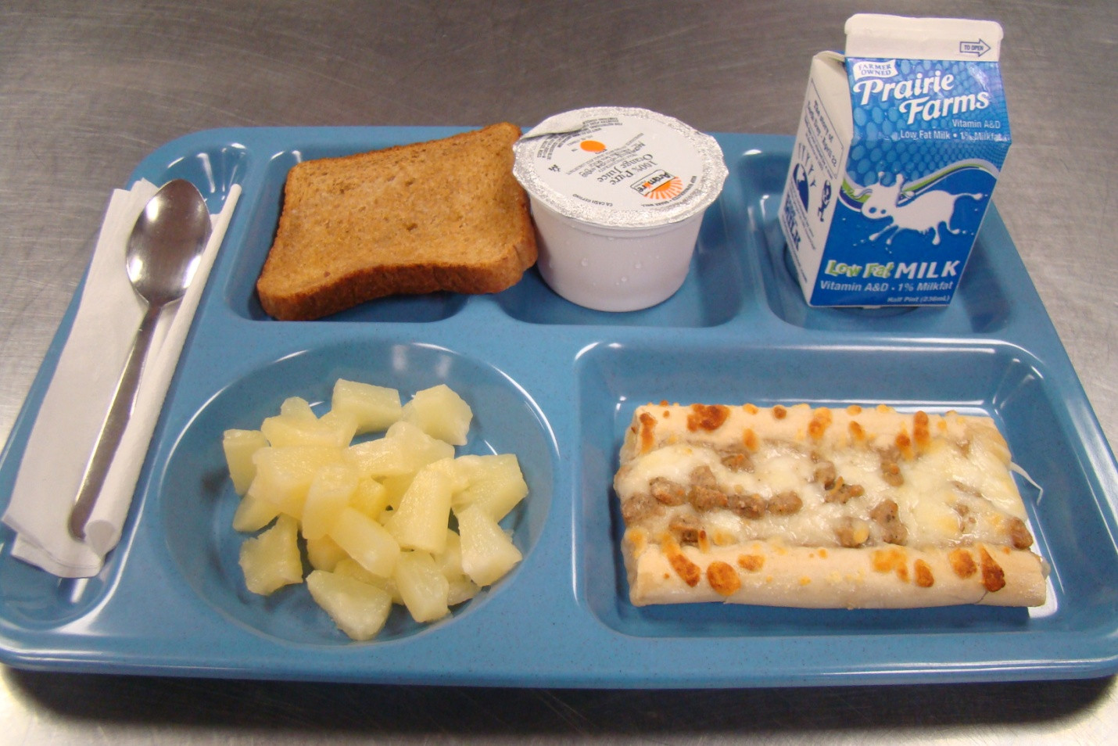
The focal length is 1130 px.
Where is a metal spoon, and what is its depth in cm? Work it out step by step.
Position in the image: (159, 286)
Edge pixels: (75, 538), (186, 182)
Size in pixels = sqrt((186 - 75)**2 + (538 - 182)**2) = 373 px
Physical size ~ 13.7 cm
Distance from the camera = focal length * physical size / size in pixels = 1130 * 13.7 / 373 = 41.5 cm
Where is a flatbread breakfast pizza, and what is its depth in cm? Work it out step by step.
Position in the image: (822, 510)
Edge pixels: (618, 493), (1026, 524)
Size in pixels = sqrt((1026 - 618)**2 + (524 - 493)**2) = 409 px
Physical size ~ 12.8 cm
Distance from the camera = focal length * physical size / size in pixels = 1130 * 12.8 / 409 = 35.4 cm
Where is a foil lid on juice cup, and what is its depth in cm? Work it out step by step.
Position in the image: (621, 166)
Edge pixels: (515, 160), (725, 176)
Size in pixels = sqrt((725 - 515)**2 + (176 - 160)**2) = 211 px
Physical size ~ 7.7 cm
Distance from the camera = focal length * physical size / size in pixels = 1130 * 7.7 / 211 = 41.2 cm
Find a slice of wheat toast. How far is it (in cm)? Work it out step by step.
Position in the image: (399, 225)
Edge pixels: (265, 263), (522, 191)
Size in pixels = sqrt((522 - 265)**2 + (263 - 191)**2) = 267 px
Physical size ~ 10.2 cm
Distance from the camera = focal length * physical size / size in pixels = 1130 * 10.2 / 267 = 43.2 cm
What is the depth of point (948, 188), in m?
0.379
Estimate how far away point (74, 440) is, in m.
0.363
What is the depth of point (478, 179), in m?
0.444
